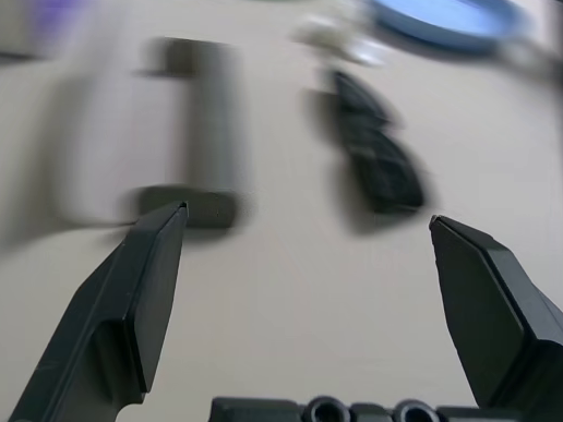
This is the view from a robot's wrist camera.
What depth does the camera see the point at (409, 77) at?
39.4 centimetres

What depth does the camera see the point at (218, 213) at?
22.3 centimetres

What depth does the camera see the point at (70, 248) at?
20.3 centimetres

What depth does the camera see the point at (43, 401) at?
6.3 centimetres

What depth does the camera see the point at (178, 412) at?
16.4 centimetres

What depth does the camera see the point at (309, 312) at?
20.6 centimetres

